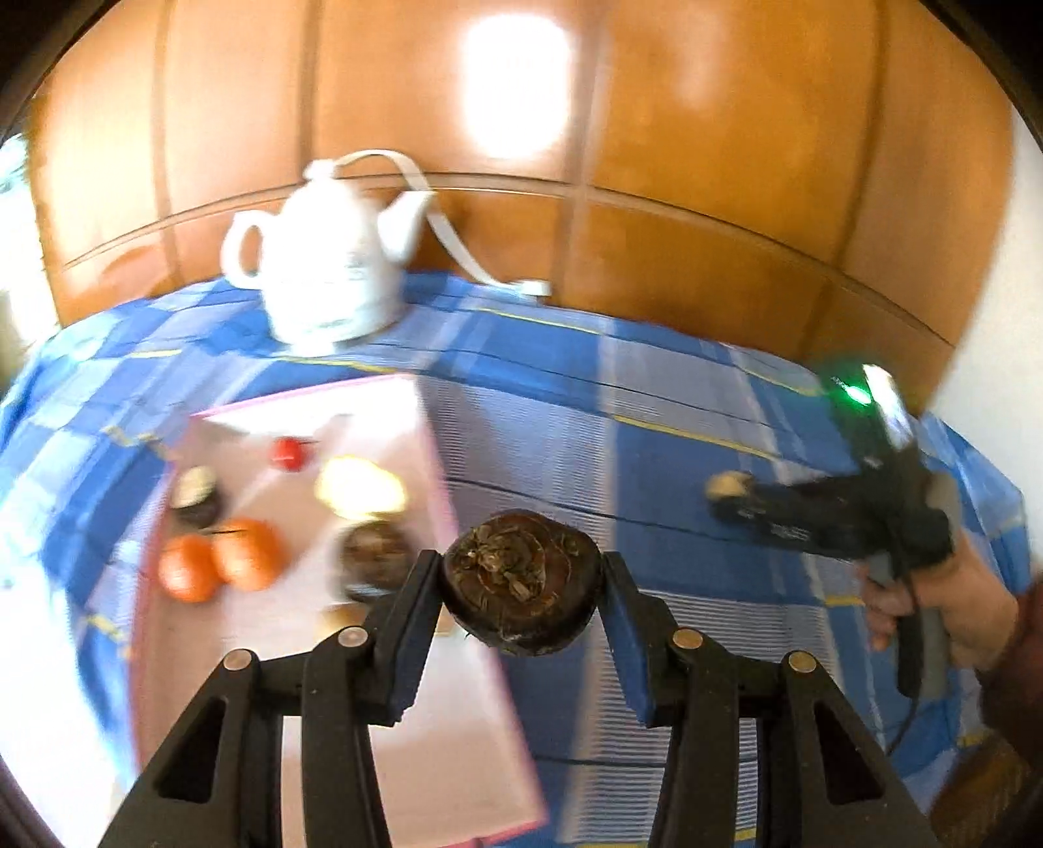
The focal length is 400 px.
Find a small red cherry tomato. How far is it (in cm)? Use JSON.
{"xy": [287, 454], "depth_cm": 24.0}
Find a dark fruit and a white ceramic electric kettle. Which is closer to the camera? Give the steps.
Dark fruit: pixel (523, 575), depth ≈ 10.2 cm
White ceramic electric kettle: pixel (327, 278), depth ≈ 32.1 cm
Comparison: 10.2 < 32.1
Closer: dark fruit
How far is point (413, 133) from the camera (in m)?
0.376
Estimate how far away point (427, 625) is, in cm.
9.3
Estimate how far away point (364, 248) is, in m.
0.329
